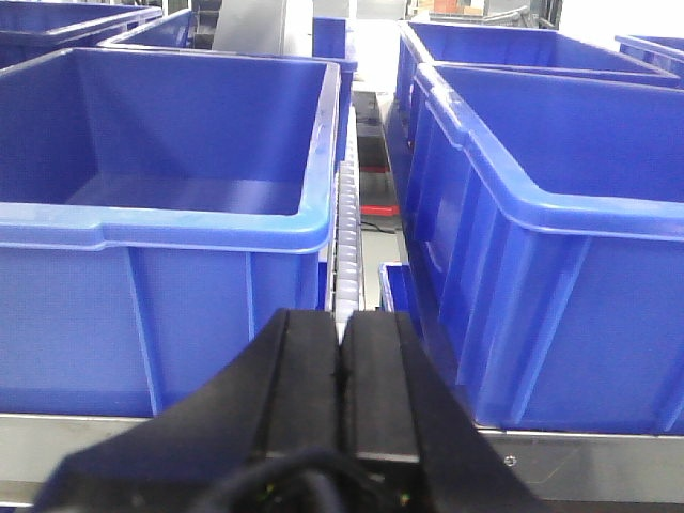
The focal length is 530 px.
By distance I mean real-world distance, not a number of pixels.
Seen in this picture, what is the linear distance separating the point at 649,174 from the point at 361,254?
35.2cm

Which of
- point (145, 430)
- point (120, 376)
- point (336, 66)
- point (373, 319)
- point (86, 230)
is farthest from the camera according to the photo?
point (336, 66)

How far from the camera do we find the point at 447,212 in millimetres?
454

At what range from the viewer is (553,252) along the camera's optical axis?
0.28 metres

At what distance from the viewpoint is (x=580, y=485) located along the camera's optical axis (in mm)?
374

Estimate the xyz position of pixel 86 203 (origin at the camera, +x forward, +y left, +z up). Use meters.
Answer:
(0.637, 0.292, 0.036)

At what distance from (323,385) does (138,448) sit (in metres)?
0.03

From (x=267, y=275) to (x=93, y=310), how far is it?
102 millimetres

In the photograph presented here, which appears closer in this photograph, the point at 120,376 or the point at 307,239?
the point at 307,239

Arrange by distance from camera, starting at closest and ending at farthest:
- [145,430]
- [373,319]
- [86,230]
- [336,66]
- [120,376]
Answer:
[145,430]
[373,319]
[86,230]
[120,376]
[336,66]

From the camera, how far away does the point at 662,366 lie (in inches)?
12.98

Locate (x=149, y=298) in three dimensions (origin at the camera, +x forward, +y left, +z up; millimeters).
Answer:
(297, 101, -37)

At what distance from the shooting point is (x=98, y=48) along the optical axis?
65.9 centimetres

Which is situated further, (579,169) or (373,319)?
(579,169)

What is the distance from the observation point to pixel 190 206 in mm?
643

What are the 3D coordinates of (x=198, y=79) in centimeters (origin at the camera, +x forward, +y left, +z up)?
(65.7, 16.3, 19.1)

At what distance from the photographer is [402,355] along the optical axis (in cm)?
9.9

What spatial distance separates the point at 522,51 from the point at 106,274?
970mm

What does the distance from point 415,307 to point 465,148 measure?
189mm

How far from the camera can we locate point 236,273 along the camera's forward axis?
0.29 m

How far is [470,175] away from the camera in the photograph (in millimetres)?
372

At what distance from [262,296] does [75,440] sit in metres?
0.18

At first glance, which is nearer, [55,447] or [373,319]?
[373,319]
